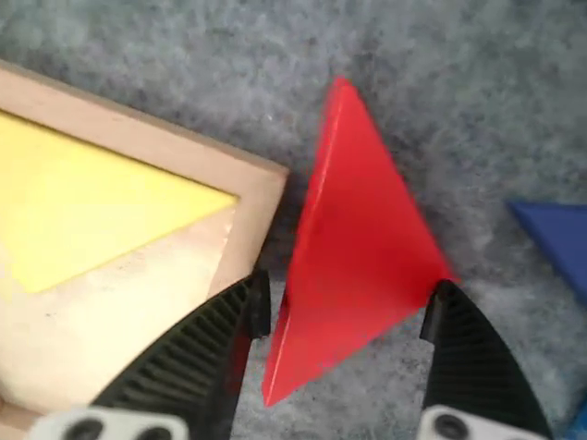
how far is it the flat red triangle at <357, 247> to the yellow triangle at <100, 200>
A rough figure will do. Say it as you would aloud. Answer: seventy-one millimetres
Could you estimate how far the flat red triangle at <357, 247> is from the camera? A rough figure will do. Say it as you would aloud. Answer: one hundred fifteen millimetres
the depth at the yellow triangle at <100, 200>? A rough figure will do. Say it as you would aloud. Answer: one hundred fourteen millimetres
